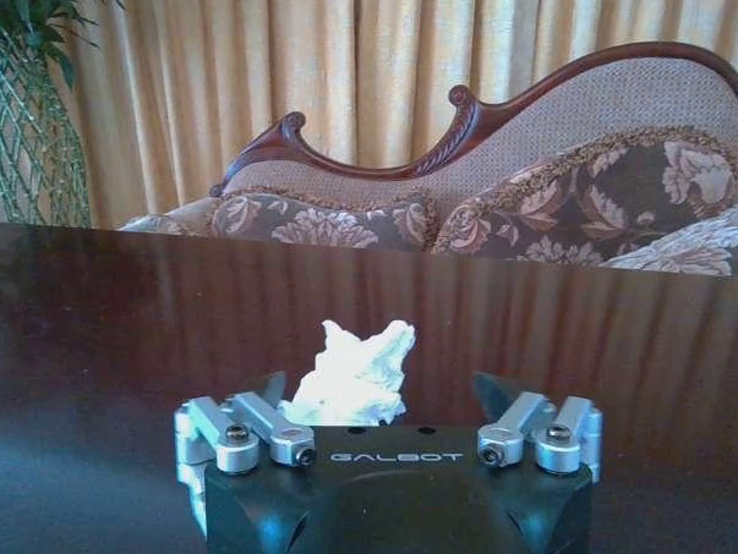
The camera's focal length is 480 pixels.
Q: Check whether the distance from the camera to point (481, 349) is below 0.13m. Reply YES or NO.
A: NO
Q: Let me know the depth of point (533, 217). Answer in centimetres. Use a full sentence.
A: Point (533, 217) sits 126.5cm from the camera.
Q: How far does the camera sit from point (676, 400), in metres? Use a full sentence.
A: From the viewpoint of this photo, point (676, 400) is 0.235m away.
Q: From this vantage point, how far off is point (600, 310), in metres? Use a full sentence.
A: The distance between the lens and point (600, 310) is 0.329m.
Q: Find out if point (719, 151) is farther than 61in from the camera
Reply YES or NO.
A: NO
